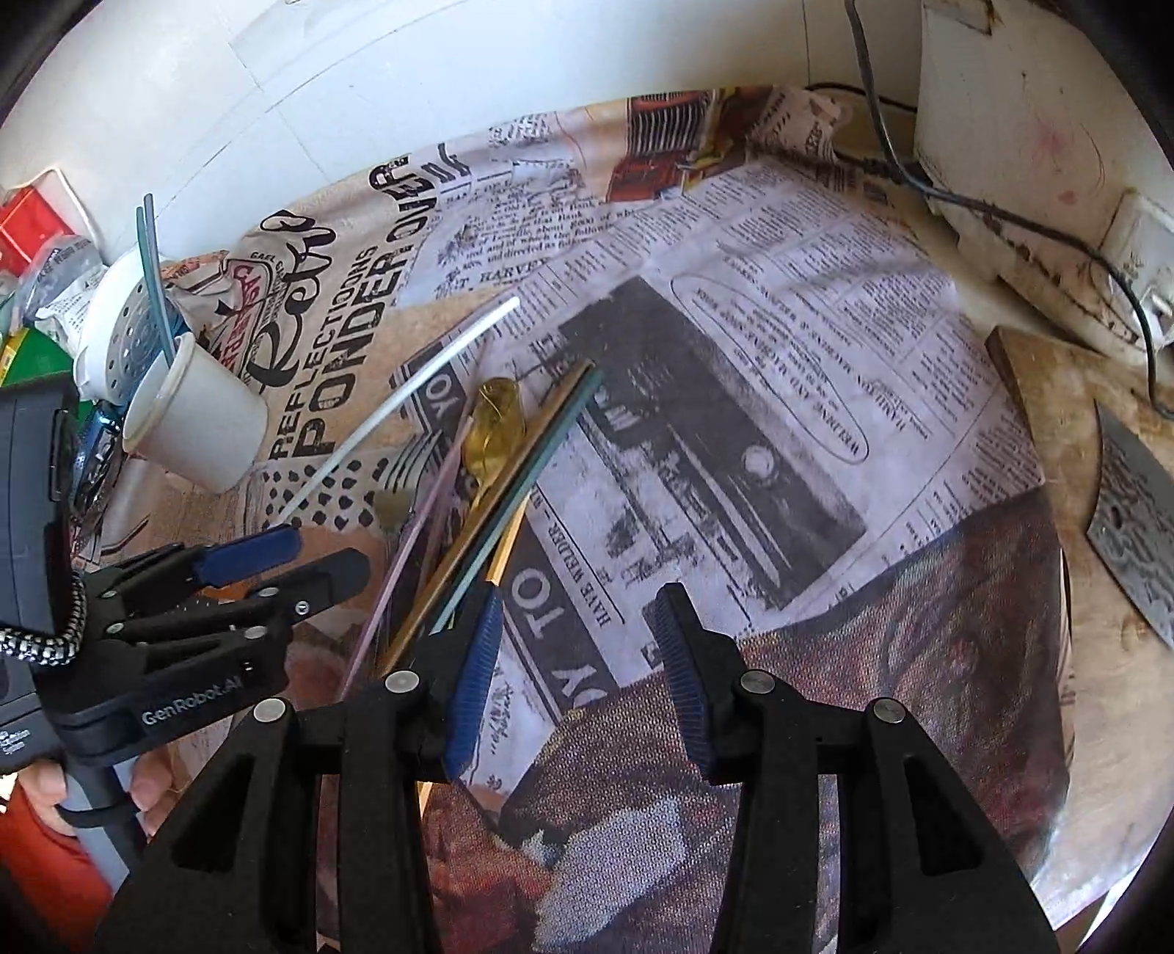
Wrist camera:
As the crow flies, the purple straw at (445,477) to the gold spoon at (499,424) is 4 centimeters.
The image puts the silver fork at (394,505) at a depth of 21 centimeters.
